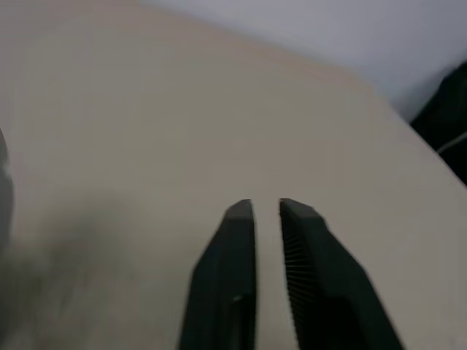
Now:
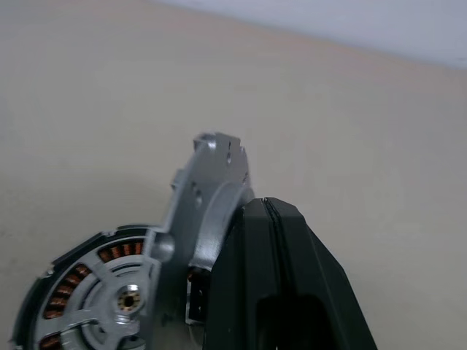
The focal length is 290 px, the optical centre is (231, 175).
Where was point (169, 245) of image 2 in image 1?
moved
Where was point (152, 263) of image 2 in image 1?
moved
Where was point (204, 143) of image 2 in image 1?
moved
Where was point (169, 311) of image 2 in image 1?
on the gripper
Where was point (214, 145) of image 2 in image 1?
moved
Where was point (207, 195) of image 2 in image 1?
moved
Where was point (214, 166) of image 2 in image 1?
moved
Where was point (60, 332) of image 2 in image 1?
out of view
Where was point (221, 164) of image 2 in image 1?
moved
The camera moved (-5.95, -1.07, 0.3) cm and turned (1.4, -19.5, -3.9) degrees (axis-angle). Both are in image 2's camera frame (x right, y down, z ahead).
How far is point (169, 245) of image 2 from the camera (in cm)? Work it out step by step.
Same point in image 1: it moved, so can't triangulate
Estimated depth ≈ 6.7 cm
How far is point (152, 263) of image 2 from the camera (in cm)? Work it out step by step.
Same point in image 1: it moved, so can't triangulate
Estimated depth ≈ 6.6 cm
